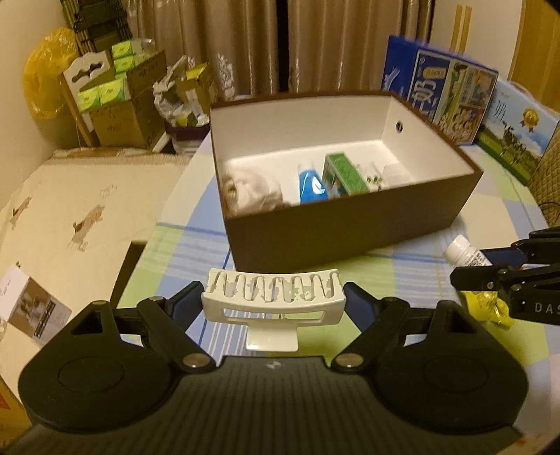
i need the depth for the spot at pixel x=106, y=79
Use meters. 0.948
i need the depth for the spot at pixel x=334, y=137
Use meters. 0.471
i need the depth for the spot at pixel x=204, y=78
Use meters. 0.934
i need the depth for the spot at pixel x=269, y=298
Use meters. 0.138
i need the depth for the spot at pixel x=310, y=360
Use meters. 0.061
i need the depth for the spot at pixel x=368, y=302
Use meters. 0.111
